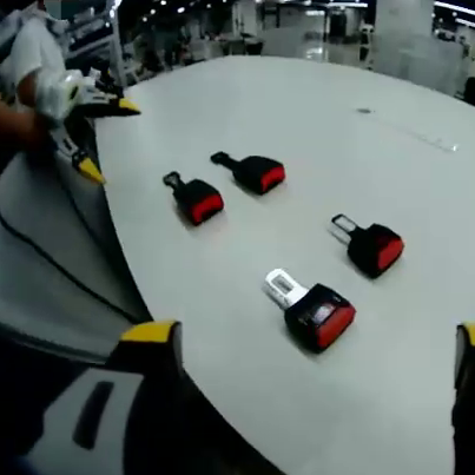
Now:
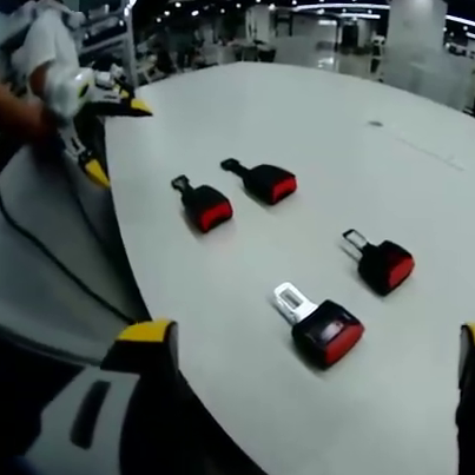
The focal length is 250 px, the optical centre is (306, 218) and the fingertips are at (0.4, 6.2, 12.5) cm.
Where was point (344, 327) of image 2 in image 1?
[335, 309]
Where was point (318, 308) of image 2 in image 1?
[309, 292]
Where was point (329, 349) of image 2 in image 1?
[322, 332]
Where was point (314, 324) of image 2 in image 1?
[305, 308]
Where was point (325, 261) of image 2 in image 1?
[315, 246]
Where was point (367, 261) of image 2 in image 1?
[356, 244]
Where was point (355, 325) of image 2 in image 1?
[346, 308]
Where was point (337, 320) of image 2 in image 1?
[328, 302]
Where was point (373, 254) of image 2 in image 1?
[361, 237]
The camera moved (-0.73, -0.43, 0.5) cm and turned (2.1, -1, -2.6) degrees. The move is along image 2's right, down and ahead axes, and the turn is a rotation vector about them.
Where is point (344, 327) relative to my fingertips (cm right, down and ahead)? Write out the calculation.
Same point in image 1: (335, 309)
Lens distortion: small
Corrected for the turn = (335, 309) rotated by (-2.1, 1, 2.6) degrees = (335, 321)
Disparity in x = 335 - 344 = -9 px, too small to triangulate
Depth by eye ≈ 19.2 cm
Right of the camera ≈ 3.2 cm
Down from the camera ≈ 9.0 cm
From the fingertips = (right, down, depth) - fingertips = (3.2, 9.0, 19.2) - (0.4, 6.2, 12.5) = (2.8, 2.8, 6.7) cm
Would the fingertips close on that exact spot? no
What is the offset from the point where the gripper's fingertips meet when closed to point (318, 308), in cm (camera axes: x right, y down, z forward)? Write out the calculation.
Same point in image 1: (309, 292)
Lens distortion: small
Corrected for the turn = (309, 292) rotated by (-2.1, 1, 2.6) degrees = (310, 302)
Disparity in x = 310 - 318 = -8 px, too small to triangulate
Depth by eye ≈ 20.9 cm
Right of the camera ≈ 1.1 cm
Down from the camera ≈ 7.9 cm
From the fingertips = (right, down, depth) - fingertips = (1.1, 7.9, 20.9) - (0.4, 6.2, 12.5) = (0.7, 1.7, 8.4) cm
Would the fingertips close on that exact spot? no
